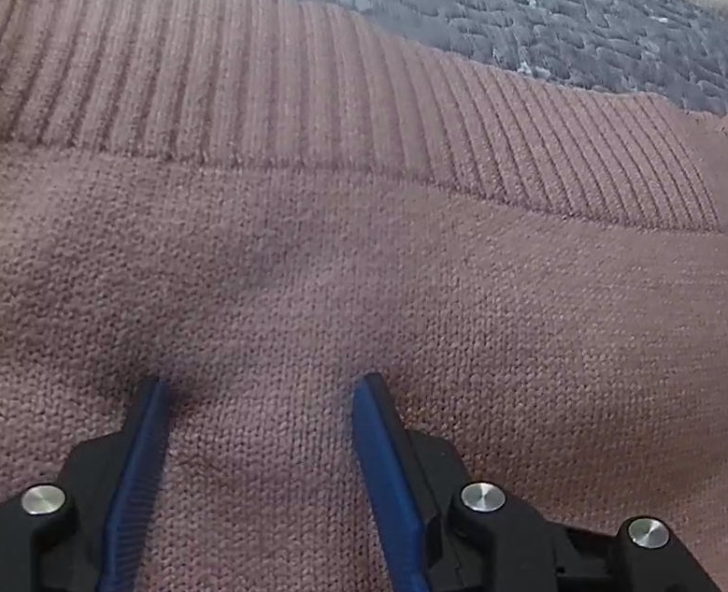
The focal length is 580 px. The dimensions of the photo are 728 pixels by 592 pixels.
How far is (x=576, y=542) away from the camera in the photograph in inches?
3.22

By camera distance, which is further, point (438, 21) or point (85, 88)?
point (438, 21)

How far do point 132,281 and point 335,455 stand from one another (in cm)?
5.6

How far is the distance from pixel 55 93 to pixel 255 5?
0.238 feet

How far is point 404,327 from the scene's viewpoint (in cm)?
13.3

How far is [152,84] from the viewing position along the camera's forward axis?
0.14 metres

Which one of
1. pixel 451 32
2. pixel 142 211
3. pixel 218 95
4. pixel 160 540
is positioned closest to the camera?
pixel 160 540

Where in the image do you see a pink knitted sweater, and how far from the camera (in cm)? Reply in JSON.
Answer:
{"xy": [259, 243], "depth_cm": 12.8}

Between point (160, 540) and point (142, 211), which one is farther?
point (142, 211)

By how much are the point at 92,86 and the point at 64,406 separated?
0.08 m

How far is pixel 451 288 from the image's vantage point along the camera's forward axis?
14.1 cm

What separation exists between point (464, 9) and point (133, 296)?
25.7cm

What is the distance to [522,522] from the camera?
80 mm

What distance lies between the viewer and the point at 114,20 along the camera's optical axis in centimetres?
14.2

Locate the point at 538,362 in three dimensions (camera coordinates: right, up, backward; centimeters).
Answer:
(4.5, -1.7, -14.1)

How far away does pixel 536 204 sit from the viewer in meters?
0.17

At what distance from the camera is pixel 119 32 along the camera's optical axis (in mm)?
140

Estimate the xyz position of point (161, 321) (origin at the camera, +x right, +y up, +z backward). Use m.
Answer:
(-0.042, -0.006, -0.114)
